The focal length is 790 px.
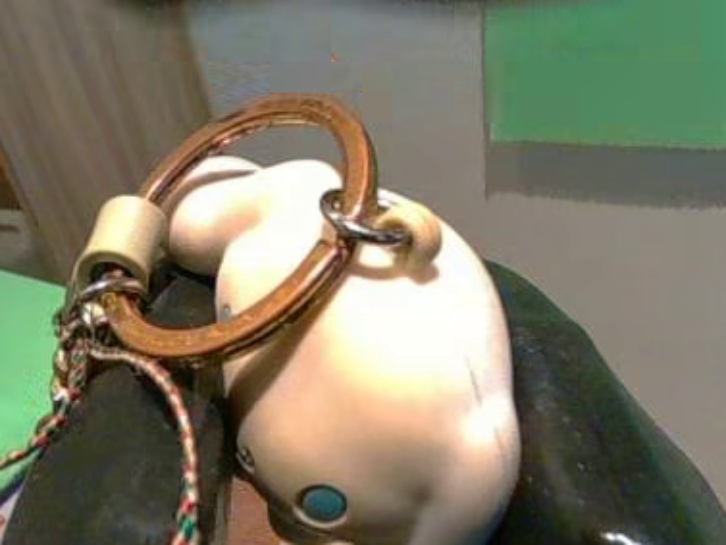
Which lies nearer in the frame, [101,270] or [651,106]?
[101,270]

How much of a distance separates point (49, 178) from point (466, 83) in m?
0.72

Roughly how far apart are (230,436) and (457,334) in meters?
0.02

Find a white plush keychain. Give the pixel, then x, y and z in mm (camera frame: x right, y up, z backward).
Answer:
(376, 391), at (1, -10, -64)

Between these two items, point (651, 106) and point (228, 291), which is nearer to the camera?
point (228, 291)

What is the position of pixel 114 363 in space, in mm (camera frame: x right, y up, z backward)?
(-23, -8, -71)

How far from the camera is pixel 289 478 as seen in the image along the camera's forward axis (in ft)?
0.22

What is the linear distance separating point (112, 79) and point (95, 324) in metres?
0.98

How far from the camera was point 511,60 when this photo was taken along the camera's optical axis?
2.048 feet

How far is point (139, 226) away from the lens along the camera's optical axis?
8.1cm

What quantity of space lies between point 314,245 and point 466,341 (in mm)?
15

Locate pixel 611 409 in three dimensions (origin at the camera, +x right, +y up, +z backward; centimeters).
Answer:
(2.0, -1.1, -6.8)

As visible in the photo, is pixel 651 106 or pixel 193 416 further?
pixel 651 106

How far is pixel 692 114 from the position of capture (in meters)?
0.61

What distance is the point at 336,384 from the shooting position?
65mm

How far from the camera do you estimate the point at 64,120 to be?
1.04 m

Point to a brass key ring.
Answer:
(255, 218)

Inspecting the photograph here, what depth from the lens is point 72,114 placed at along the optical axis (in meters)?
1.03

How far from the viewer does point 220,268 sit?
78mm
